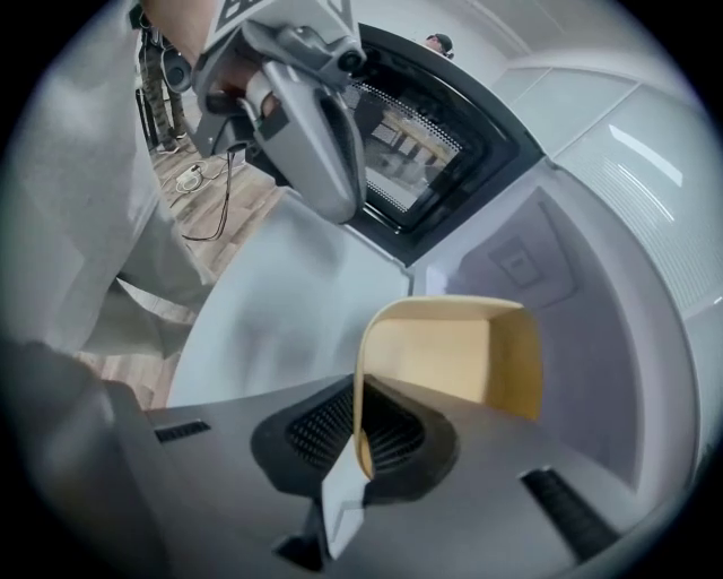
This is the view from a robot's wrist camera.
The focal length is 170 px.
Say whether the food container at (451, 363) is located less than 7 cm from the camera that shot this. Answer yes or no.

No.

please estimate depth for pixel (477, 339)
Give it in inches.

Its depth is about 5.6 in.

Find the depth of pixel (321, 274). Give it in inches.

Its depth is about 8.7 in.

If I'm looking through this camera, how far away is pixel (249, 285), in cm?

It's about 17.4 cm away.

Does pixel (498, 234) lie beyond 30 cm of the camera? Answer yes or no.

No.

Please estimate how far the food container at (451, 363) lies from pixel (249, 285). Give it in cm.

Roughly 22.7 cm.

